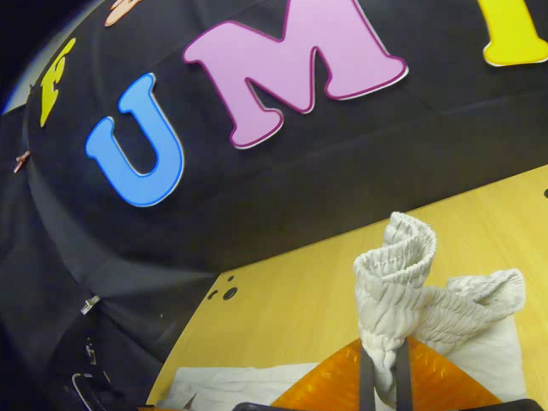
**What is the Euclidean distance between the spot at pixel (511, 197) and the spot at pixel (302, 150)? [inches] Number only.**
17.5

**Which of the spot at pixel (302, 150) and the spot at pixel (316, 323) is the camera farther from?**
spot at pixel (302, 150)

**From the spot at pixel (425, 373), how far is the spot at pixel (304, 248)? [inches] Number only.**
24.9

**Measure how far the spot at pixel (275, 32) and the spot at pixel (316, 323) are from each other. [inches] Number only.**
22.4

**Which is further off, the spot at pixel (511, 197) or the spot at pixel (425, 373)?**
spot at pixel (511, 197)

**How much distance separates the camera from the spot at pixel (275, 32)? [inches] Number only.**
15.2

